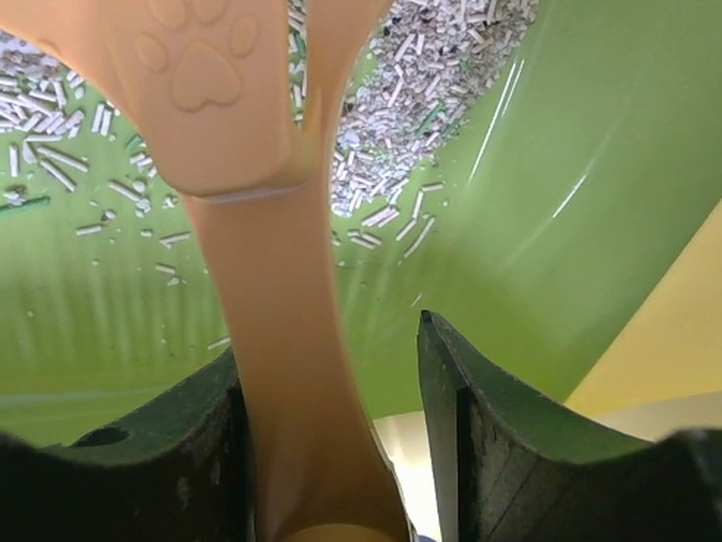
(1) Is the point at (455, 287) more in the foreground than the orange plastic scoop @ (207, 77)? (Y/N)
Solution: N.
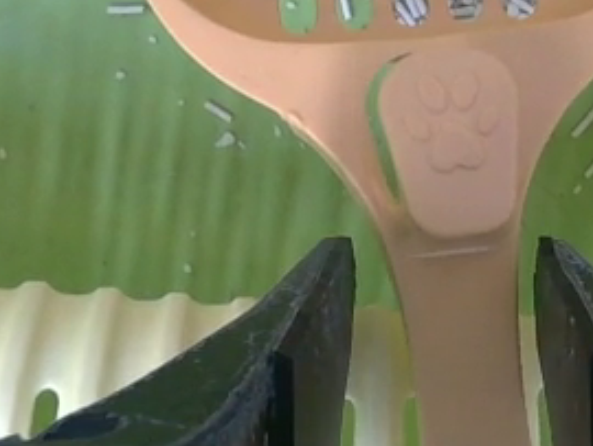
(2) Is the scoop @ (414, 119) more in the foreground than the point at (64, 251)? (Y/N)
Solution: Y.
